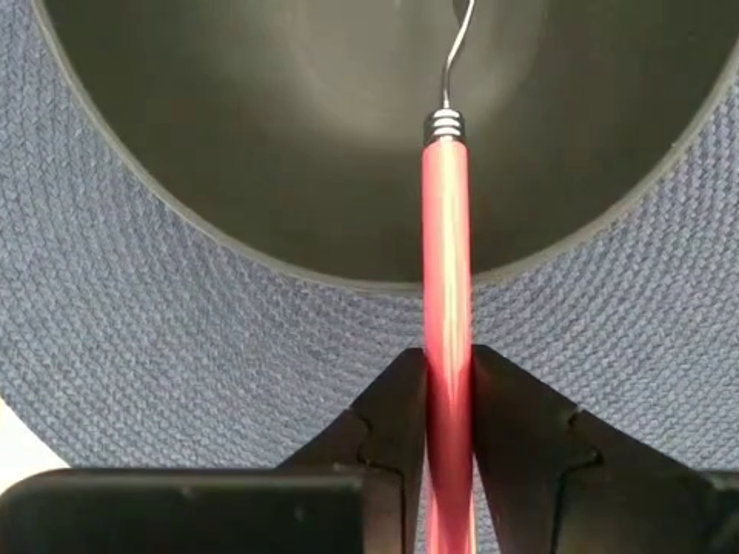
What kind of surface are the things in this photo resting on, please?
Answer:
They are resting on a blue-grey woven mat with a curved edge.
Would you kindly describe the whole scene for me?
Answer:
A black gripper at the bottom of the view is positioned around the pinkish-red handle of a utensil. The utensil's metal neck extends over a dark grey, round dish at the top. The dish sits on a blue-grey woven mat, with a small bright white area visible at the lower left.
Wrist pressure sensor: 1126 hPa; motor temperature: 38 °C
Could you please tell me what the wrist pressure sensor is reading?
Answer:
The wrist pressure sensor is reading 1126 hPa.
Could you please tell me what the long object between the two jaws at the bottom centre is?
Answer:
It is a piece of cutlery with a shiny pinkish-red handle and a metal neck.
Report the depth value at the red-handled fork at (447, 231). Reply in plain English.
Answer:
Estimated at 9 cm.
